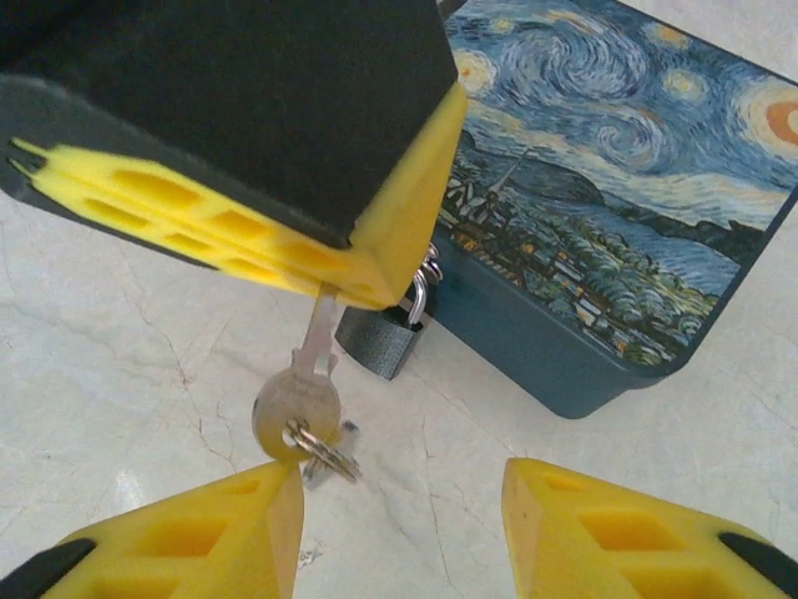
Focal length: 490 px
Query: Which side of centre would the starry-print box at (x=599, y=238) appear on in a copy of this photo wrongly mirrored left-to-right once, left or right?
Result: Left.
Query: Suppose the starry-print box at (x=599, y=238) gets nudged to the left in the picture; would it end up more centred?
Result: Yes.
